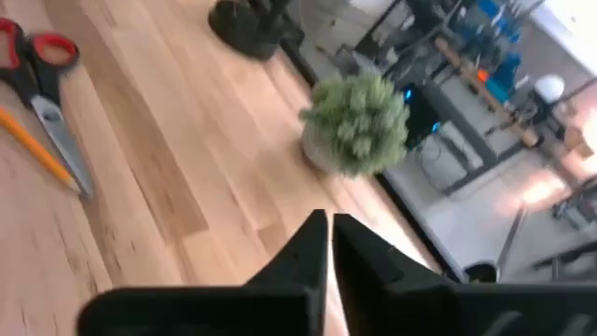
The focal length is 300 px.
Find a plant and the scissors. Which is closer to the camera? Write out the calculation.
Plant: at (357, 123), depth ≈ 34.7 cm
Scissors: at (42, 84), depth ≈ 25.7 cm
Compare the depths: 25.7 < 34.7
Answer: scissors
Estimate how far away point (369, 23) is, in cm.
365.4
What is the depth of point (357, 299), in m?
0.073
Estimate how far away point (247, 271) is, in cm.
27.9
